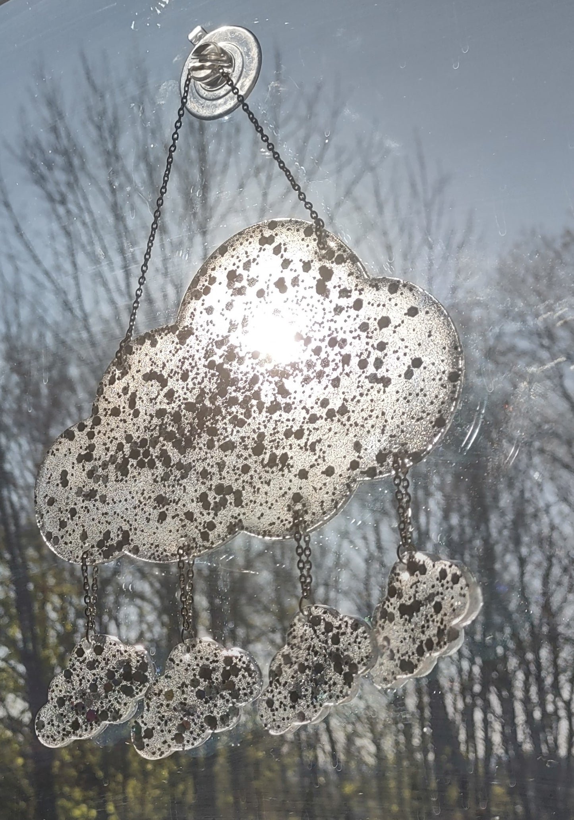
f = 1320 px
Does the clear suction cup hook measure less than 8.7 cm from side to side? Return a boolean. true
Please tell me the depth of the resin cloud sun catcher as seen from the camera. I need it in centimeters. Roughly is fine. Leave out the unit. 51
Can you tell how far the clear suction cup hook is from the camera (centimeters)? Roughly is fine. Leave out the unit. 54
